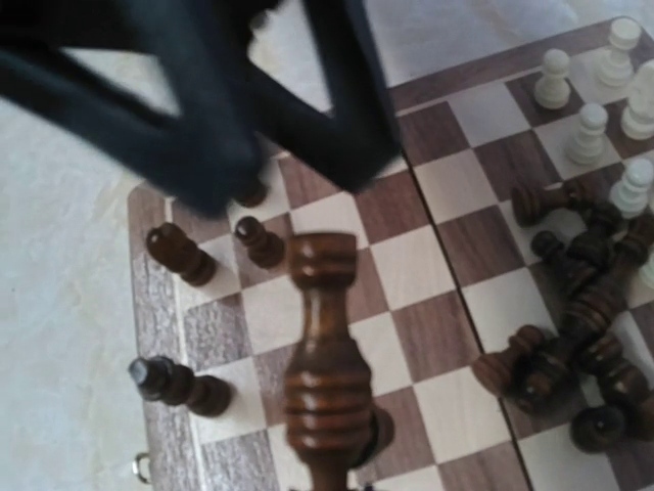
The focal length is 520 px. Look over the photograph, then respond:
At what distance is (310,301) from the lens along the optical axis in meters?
0.09

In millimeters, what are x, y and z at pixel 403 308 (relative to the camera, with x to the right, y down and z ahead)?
(32, 25, 204)

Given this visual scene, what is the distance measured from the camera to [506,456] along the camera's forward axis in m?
0.17

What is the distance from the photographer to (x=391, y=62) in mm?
297

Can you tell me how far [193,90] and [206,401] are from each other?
0.495 feet

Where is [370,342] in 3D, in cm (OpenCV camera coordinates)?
(1.9, 3.8, 20.2)

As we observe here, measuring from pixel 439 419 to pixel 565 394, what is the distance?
0.05 meters

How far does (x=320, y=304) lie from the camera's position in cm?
9.2

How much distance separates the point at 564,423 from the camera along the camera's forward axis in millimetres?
169

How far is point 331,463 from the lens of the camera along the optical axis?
0.09 m

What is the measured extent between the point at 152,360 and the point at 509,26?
10.52 inches

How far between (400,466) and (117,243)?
204 mm

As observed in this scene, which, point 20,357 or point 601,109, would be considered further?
point 20,357

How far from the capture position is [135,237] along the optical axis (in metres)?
0.26

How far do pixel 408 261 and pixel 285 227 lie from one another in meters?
0.06

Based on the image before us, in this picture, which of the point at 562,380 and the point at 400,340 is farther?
the point at 400,340

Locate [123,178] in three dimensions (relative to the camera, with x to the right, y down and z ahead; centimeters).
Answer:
(-12.5, -4.2, 31.5)

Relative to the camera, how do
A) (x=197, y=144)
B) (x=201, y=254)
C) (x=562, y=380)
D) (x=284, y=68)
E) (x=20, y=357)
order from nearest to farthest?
(x=197, y=144)
(x=562, y=380)
(x=201, y=254)
(x=20, y=357)
(x=284, y=68)

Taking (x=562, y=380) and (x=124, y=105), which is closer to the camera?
(x=124, y=105)

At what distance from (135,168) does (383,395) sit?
141mm

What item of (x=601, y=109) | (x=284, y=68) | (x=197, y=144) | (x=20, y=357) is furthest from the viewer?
(x=284, y=68)

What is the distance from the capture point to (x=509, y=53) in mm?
246

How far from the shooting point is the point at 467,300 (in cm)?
19.9
